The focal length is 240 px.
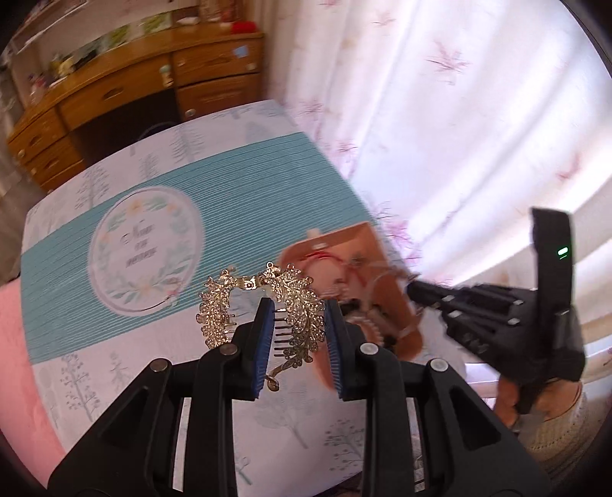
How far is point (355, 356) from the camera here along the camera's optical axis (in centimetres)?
7.6

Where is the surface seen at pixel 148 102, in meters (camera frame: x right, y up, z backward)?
(-0.583, 0.530, -0.644)

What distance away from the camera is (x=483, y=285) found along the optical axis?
17.6 centimetres

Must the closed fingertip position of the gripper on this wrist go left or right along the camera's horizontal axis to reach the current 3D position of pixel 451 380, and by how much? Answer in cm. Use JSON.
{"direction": "right", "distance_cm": 5.0}

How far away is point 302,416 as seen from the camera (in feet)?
0.723

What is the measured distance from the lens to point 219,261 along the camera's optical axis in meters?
0.293

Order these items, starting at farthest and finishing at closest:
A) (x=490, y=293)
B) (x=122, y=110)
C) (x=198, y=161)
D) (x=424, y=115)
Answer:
(x=122, y=110) → (x=198, y=161) → (x=424, y=115) → (x=490, y=293)

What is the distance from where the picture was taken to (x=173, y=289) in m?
0.266

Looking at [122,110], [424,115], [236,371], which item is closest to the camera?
[236,371]

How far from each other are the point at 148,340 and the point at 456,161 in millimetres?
523

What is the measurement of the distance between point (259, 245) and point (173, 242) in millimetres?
122

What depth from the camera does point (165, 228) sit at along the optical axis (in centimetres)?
30.1

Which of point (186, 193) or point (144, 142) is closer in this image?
point (186, 193)

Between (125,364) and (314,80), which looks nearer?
(125,364)

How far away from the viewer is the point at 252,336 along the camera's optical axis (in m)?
0.089

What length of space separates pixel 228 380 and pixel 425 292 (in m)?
0.179

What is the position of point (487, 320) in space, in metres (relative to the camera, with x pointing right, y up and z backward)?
(0.129, -0.056, -0.116)

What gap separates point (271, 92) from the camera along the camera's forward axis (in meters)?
0.755

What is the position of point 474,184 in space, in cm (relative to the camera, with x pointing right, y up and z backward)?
(28.5, 9.3, -30.1)

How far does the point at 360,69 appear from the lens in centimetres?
39.0

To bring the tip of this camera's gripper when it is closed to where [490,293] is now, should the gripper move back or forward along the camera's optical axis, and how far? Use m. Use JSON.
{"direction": "forward", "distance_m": 0.024}

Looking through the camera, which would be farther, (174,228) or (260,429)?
(174,228)

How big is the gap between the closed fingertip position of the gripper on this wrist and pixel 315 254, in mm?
181

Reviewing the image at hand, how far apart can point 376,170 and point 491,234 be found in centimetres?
25.3

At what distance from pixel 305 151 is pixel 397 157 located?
0.168 meters

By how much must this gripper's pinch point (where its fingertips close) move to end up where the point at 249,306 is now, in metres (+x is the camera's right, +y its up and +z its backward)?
(-0.061, -0.045, -0.143)

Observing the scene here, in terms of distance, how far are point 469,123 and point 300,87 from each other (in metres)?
0.504
